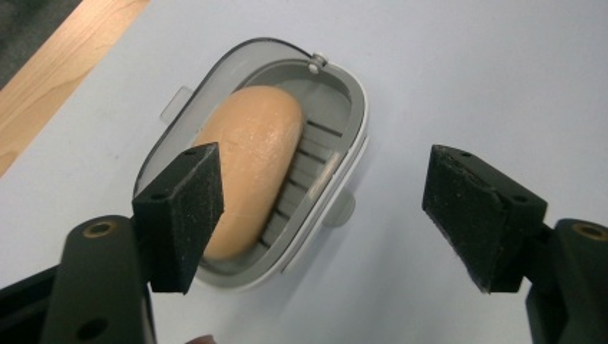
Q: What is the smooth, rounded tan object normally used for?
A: It is normally used with water for washing hands or the body.
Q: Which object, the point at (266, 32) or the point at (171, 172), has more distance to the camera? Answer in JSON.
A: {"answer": "point at (266, 32)"}
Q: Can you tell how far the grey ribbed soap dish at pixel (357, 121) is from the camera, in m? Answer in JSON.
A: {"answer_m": 0.175}
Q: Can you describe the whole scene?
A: An orange-tan bar of soap sits in an open grey soap dish on a plain pale surface. Two black gripper fingers reach in from the left and right, and a strip of wood shows in the top left corner.
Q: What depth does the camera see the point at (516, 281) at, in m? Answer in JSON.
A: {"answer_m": 0.076}
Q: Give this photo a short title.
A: Soap bar in a grey dish
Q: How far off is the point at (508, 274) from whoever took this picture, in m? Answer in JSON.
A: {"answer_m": 0.076}
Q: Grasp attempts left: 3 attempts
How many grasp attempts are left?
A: 3 attempts
